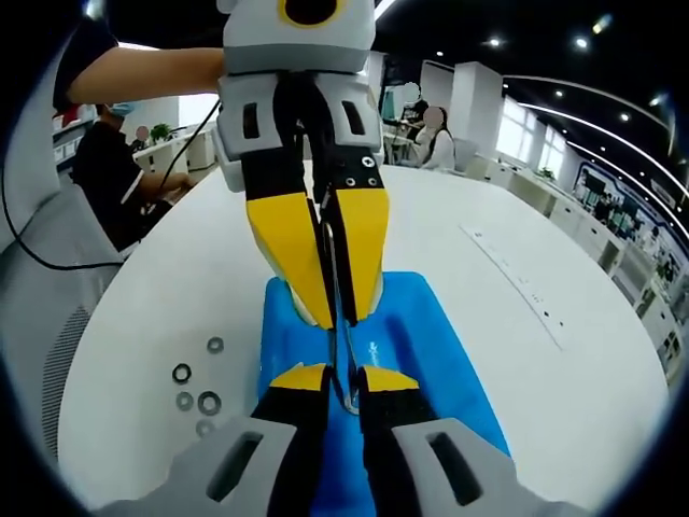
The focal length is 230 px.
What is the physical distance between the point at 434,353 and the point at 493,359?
8.6 centimetres

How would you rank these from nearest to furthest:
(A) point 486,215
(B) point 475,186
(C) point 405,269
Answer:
(C) point 405,269 < (A) point 486,215 < (B) point 475,186

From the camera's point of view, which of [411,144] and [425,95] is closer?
[411,144]

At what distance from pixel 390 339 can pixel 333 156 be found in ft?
0.50

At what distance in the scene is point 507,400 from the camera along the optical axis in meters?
0.14

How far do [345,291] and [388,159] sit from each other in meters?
2.36

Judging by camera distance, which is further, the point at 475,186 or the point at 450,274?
the point at 475,186

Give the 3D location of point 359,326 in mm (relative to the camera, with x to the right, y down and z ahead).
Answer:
(10, 55, 194)

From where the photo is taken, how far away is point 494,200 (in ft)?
1.99

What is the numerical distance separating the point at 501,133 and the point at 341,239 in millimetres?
5299

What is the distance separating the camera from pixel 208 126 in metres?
3.17

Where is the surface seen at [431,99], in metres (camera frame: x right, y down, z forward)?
(1.676, -3.270, 3.443)

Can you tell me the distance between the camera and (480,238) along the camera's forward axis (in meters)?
0.36

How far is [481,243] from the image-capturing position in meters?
0.35

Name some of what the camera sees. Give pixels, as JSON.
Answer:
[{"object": "tweezers", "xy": [334, 347]}]

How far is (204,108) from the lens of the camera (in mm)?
2989

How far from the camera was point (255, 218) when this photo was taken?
7.1 centimetres

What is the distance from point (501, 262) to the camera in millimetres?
309
